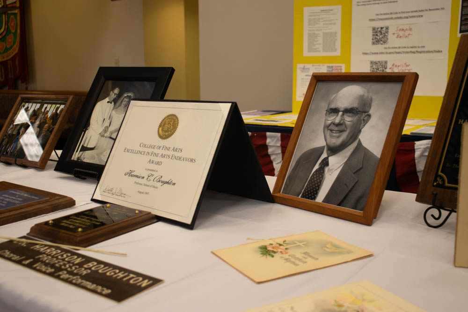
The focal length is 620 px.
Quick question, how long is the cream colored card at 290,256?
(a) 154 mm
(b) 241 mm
b
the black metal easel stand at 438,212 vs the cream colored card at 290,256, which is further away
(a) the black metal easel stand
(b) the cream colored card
a
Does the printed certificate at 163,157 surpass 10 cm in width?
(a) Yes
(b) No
a
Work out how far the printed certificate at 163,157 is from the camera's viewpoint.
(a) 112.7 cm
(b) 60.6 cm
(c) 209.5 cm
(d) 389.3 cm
a
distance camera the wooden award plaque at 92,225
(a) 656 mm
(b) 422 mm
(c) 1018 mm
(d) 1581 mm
c
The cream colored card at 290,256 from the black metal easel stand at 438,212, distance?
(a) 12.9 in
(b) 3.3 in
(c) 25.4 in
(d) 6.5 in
a
